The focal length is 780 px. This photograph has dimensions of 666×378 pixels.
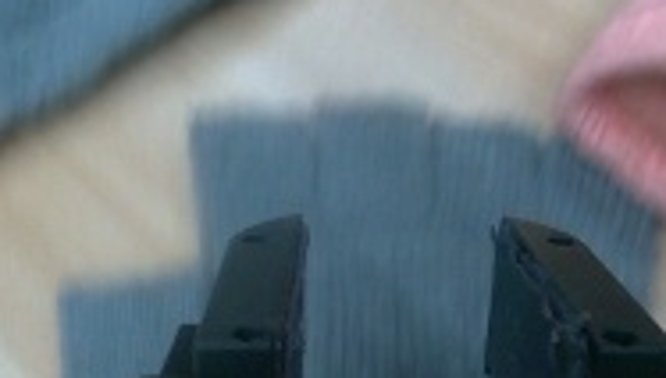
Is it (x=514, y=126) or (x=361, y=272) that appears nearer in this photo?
(x=361, y=272)

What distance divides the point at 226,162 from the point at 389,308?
0.180 feet

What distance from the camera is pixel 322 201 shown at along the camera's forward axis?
6.26 inches

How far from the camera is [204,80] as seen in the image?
7.42 inches

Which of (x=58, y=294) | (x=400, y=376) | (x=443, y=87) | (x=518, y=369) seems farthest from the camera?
(x=443, y=87)

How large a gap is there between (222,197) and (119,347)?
0.126ft

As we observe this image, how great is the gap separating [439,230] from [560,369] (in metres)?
0.075

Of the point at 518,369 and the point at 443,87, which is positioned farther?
the point at 443,87

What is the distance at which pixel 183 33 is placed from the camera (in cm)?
19.6

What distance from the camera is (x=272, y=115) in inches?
6.99

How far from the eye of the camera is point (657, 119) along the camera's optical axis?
16.2 centimetres

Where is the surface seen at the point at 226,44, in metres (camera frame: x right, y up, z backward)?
(-0.026, 0.035, -0.194)

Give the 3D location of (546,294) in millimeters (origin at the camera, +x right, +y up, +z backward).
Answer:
(23, -11, -83)

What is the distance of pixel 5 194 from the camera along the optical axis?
0.575 feet

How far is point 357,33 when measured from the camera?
0.193 metres

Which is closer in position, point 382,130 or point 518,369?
point 518,369

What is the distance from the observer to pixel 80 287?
0.162 m

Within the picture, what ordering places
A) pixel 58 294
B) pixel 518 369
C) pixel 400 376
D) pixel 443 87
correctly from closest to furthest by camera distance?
pixel 518 369, pixel 400 376, pixel 58 294, pixel 443 87

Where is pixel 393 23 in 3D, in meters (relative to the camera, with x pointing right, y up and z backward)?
(0.015, 0.040, -0.194)

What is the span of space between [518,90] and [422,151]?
3.4 centimetres

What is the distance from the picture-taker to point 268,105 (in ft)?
0.602

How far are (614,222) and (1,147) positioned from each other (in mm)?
139

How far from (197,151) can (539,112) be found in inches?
3.07
